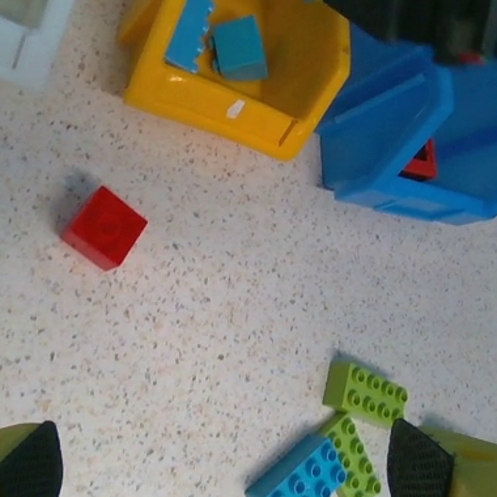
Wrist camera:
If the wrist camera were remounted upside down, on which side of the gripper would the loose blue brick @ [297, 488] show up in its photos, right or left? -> left
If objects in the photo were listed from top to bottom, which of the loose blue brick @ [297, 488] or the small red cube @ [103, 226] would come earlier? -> the small red cube
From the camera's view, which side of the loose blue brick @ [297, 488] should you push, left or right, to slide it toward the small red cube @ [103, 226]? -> right
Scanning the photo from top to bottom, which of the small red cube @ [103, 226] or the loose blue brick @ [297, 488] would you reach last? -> the loose blue brick
